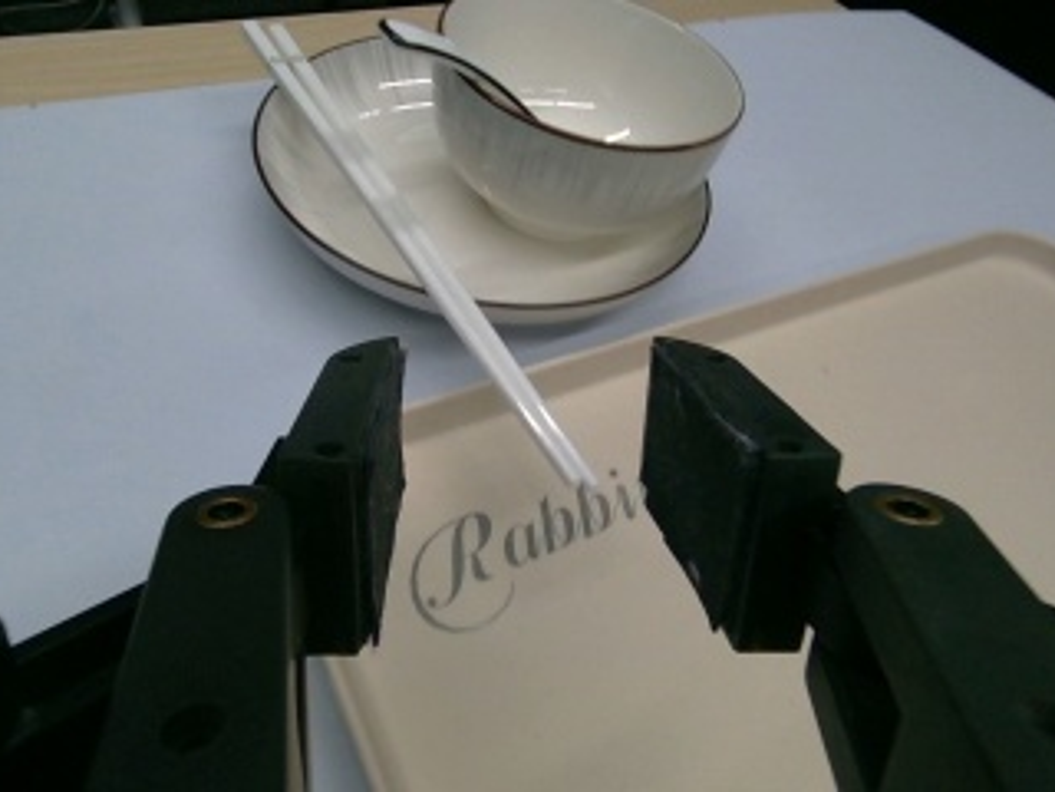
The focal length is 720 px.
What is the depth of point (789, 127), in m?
0.40
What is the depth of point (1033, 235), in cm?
34.1
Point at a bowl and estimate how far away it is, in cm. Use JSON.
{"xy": [624, 84], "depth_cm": 30.0}
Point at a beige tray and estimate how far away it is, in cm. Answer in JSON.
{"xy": [970, 361], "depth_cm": 29.6}
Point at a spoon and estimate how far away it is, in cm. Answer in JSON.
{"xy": [407, 34], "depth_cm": 20.9}
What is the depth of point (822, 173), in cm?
37.2
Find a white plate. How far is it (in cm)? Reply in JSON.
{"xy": [539, 282], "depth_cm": 27.8}
